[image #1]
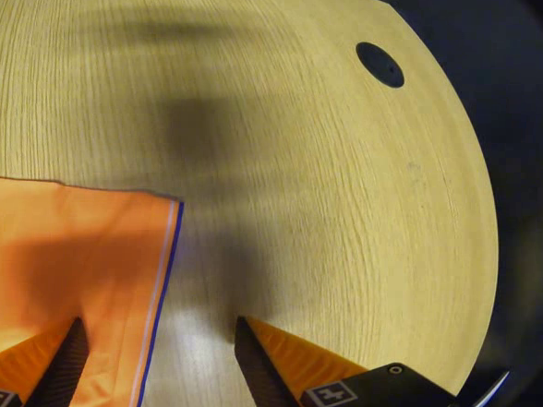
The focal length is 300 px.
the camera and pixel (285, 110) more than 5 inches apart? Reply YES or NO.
YES
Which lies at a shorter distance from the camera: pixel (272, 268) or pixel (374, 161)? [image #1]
pixel (272, 268)
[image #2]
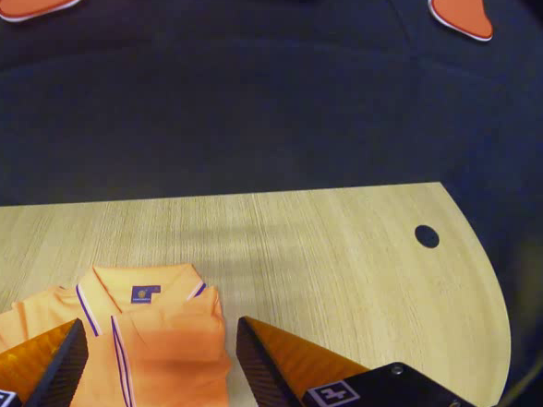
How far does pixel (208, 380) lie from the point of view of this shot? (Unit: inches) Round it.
11
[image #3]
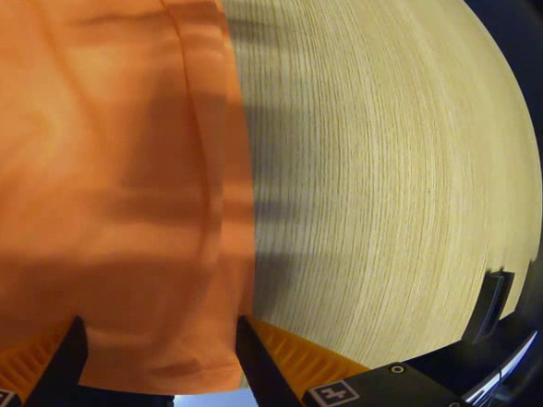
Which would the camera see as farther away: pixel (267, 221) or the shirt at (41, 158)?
pixel (267, 221)
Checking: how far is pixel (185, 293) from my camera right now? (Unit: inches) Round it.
6
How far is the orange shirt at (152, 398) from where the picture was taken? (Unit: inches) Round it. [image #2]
10
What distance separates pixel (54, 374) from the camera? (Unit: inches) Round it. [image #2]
3
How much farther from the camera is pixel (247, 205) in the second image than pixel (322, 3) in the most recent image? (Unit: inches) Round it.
14
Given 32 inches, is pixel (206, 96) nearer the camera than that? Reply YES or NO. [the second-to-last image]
YES
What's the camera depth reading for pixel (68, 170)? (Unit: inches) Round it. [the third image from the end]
5
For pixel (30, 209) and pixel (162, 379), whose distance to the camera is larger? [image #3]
pixel (162, 379)
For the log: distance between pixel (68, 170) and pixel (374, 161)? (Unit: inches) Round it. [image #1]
7
